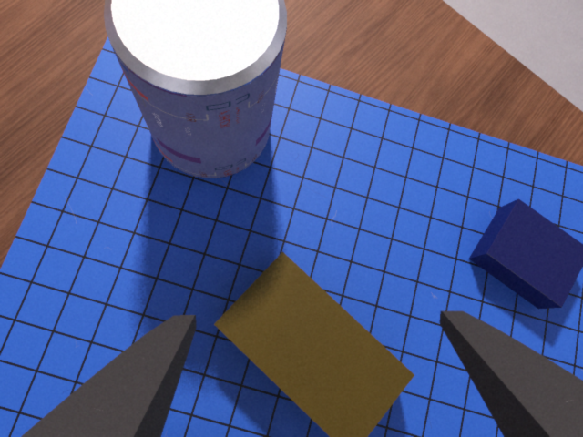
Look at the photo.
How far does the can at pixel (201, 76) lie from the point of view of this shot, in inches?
6.8 in

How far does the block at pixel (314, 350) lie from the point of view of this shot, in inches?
9.1 in

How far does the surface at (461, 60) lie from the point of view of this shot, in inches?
12.6 in

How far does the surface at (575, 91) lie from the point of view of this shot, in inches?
42.7 in

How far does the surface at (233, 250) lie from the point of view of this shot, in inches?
10.6 in

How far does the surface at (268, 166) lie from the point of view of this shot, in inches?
11.2 in

